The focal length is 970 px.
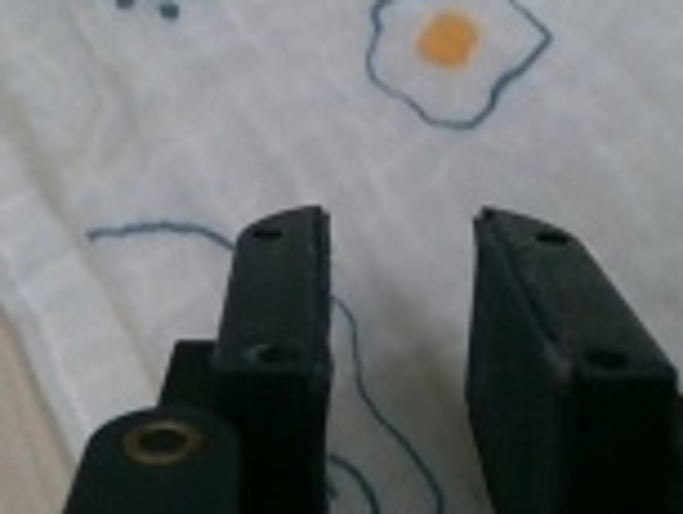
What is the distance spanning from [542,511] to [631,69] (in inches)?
3.25

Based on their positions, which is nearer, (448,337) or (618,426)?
(618,426)

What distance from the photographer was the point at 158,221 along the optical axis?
0.133 metres

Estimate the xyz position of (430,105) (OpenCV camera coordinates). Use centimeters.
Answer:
(1.3, -2.2, 14.2)

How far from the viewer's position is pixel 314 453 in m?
0.072

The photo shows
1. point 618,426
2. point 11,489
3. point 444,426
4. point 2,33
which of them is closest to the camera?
point 618,426

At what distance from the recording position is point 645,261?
0.377ft

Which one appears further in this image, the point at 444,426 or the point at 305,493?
the point at 444,426

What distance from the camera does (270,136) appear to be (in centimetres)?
14.2

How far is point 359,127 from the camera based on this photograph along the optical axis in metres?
0.141

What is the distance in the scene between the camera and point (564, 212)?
123 mm

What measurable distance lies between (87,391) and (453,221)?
0.053 m

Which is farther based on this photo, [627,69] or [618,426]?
[627,69]

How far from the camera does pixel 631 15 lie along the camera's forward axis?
14.7cm

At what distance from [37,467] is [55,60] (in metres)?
0.069

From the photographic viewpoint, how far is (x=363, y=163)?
0.136m

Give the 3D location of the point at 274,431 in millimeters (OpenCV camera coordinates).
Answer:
(-5, 13, 71)

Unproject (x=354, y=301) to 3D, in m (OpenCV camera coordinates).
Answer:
(0.002, 0.005, 0.118)

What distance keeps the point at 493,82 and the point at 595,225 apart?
0.032 m

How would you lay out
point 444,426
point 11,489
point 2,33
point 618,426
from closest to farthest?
point 618,426 → point 444,426 → point 11,489 → point 2,33

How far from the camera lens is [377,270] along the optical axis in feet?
0.398

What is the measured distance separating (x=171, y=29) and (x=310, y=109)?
1.26 inches

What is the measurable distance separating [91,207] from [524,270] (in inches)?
3.10
